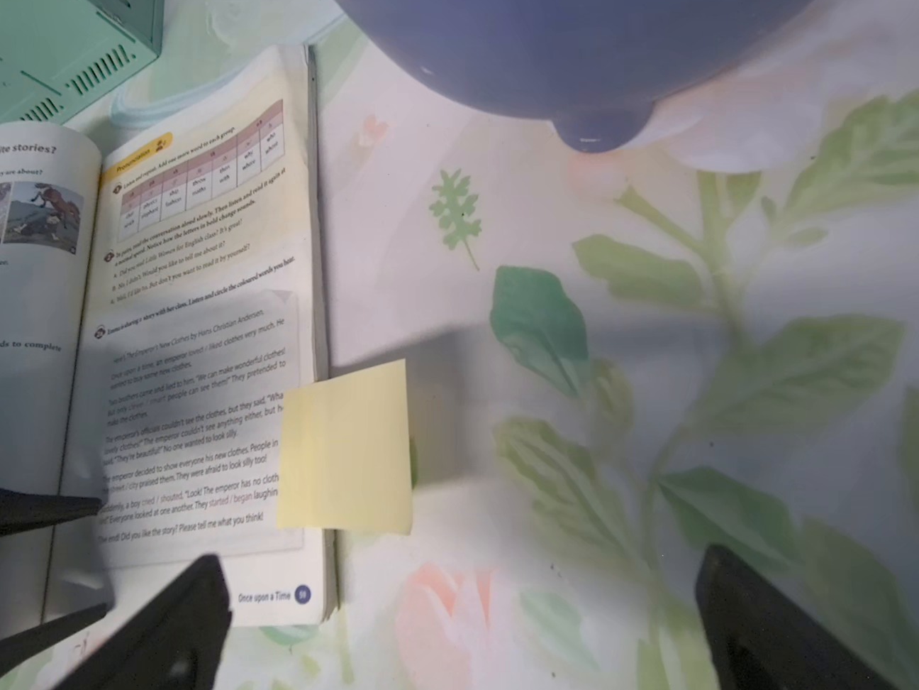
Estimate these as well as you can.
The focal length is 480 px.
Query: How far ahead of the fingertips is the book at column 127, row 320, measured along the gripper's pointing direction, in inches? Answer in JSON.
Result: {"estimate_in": 6.8}
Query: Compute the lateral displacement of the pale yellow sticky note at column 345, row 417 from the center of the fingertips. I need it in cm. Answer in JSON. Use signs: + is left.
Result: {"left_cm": 3.7}
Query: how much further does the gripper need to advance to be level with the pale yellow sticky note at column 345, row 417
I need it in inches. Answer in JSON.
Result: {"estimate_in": 3.0}
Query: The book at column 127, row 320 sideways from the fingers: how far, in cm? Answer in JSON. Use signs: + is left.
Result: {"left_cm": 18.2}
